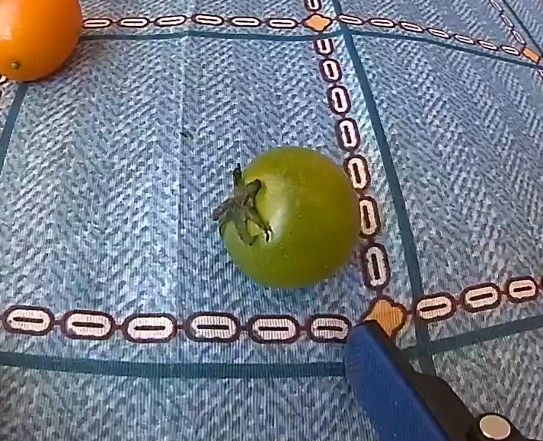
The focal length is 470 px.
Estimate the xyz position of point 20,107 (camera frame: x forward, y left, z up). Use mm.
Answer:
(143, 86, 40)

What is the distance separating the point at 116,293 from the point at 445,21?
205mm

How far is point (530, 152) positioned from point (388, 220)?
0.270 feet

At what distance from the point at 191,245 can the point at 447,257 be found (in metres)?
0.08

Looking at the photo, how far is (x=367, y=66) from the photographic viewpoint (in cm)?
17.9

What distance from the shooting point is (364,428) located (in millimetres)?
108

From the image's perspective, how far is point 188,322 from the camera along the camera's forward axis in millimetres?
115

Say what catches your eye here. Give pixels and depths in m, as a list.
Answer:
- smooth orange fruit (31, 27): 0.133 m

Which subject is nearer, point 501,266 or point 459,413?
point 459,413

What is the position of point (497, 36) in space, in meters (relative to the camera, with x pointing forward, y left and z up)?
(0.222, -0.129, 0.095)

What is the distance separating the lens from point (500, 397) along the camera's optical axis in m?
0.12

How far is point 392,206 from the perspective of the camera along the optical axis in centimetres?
14.4

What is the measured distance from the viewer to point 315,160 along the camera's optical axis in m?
0.11

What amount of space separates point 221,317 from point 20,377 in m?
0.05

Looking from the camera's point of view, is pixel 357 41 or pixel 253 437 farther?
pixel 357 41

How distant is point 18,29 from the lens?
0.430ft

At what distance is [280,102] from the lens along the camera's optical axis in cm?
16.4

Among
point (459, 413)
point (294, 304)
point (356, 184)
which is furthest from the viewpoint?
point (356, 184)
